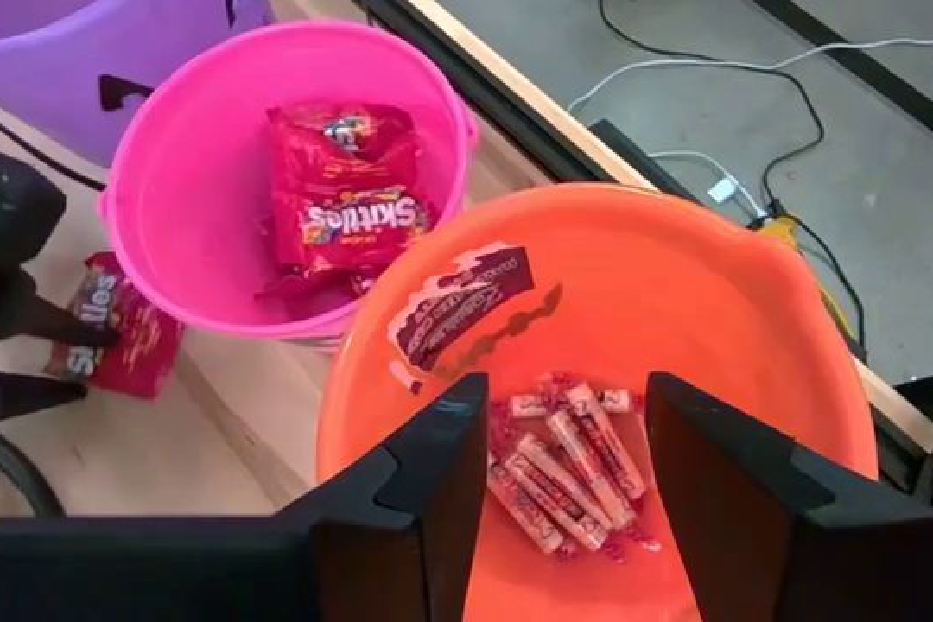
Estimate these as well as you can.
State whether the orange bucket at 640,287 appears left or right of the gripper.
Right.
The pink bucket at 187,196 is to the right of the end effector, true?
Nope.
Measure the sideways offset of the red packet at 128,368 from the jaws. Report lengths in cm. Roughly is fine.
Left: 24 cm.
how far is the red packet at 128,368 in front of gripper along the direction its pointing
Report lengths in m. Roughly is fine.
0.19 m.
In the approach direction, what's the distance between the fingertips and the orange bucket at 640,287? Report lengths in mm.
119 mm.
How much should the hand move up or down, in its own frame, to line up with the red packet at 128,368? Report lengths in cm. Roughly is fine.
Down: 9 cm.
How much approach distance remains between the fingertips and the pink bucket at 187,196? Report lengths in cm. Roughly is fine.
16 cm.
